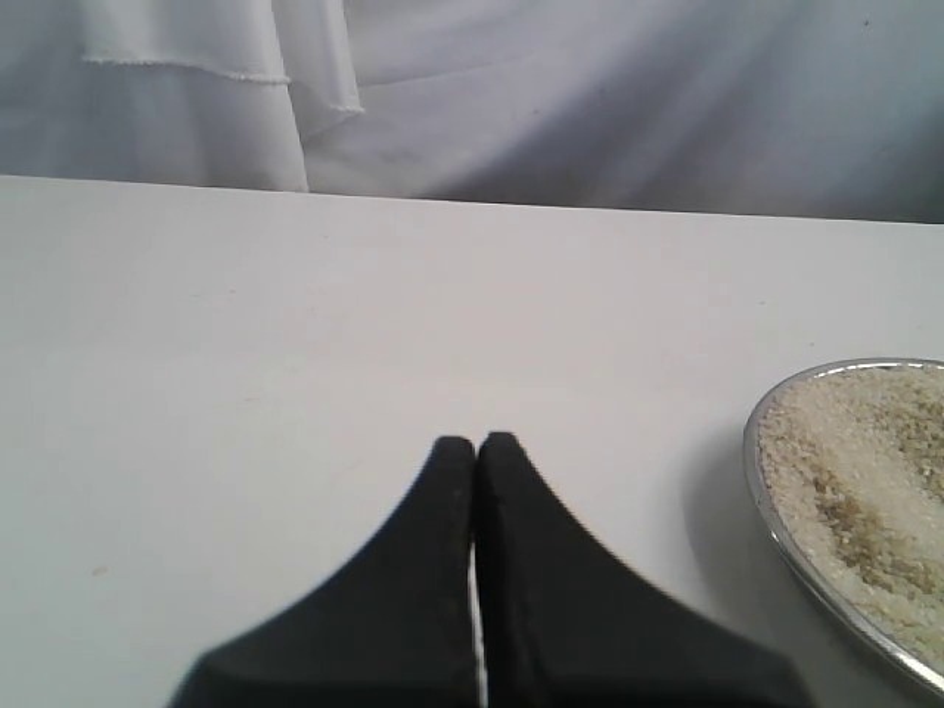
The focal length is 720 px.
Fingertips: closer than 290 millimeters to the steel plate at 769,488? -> yep
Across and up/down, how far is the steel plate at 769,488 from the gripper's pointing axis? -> 126 millimeters to the right / 104 millimeters down
